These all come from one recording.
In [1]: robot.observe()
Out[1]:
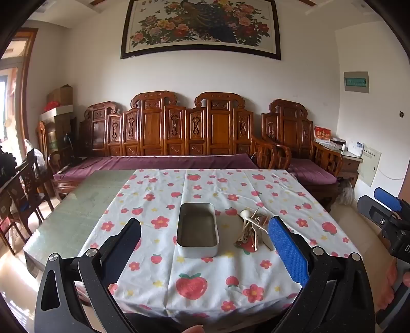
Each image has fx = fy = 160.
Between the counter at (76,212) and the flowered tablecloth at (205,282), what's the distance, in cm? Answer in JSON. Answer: {"result_cm": 63}
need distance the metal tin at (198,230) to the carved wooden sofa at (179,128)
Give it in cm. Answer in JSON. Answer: {"result_cm": 124}
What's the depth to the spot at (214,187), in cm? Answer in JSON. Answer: {"result_cm": 78}
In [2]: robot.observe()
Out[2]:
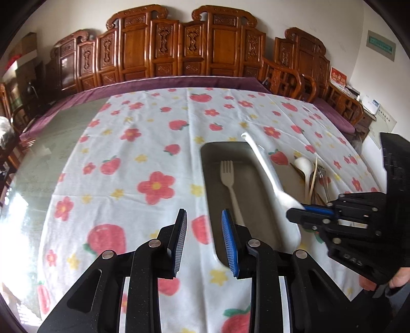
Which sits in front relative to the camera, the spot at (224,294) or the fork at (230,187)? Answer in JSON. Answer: {"result": "spot at (224,294)"}
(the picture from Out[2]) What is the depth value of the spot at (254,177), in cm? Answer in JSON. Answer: {"result_cm": 30}
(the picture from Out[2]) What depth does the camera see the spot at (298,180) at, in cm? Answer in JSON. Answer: {"result_cm": 30}
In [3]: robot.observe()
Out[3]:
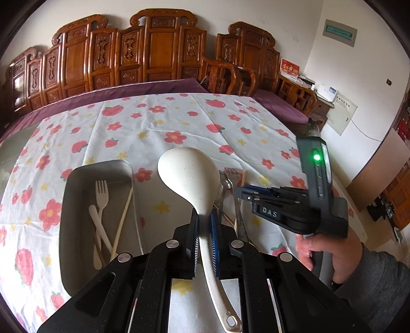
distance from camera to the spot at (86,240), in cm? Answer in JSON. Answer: {"result_cm": 18}
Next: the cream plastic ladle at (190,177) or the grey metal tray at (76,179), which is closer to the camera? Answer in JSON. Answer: {"result": "cream plastic ladle"}
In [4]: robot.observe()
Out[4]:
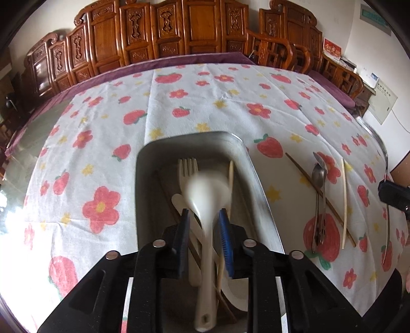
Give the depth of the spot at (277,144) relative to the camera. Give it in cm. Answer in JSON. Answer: {"result_cm": 25}
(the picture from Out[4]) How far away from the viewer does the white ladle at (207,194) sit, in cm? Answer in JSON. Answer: {"result_cm": 17}
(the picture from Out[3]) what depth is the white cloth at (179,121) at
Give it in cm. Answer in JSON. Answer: {"result_cm": 44}
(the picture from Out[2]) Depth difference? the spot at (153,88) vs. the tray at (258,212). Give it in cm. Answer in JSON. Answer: {"result_cm": 59}
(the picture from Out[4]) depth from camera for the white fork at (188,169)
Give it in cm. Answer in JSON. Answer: {"result_cm": 20}
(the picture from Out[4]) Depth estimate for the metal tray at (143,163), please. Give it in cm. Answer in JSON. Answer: {"result_cm": 17}
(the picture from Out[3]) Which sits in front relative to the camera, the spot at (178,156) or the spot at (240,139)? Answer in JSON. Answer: {"result": "spot at (178,156)"}
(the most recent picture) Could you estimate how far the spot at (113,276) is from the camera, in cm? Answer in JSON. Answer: {"result_cm": 5}
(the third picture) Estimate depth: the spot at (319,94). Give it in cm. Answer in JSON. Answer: {"result_cm": 128}
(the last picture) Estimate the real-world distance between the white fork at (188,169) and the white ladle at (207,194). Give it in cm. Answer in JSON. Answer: {"result_cm": 4}
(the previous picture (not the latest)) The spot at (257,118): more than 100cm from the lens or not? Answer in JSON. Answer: {"result": false}
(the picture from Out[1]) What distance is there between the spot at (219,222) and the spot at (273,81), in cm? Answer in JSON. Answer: {"result_cm": 164}
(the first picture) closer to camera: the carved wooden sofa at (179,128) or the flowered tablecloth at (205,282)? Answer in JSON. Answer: {"result": "flowered tablecloth"}
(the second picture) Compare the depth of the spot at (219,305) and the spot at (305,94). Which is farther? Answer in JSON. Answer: {"result": "spot at (305,94)"}
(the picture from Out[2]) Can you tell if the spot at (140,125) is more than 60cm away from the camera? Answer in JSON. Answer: {"result": false}
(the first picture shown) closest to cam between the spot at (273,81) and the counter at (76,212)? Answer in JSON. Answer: {"result": "counter at (76,212)"}
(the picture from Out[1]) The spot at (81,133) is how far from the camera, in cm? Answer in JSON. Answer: {"result_cm": 149}
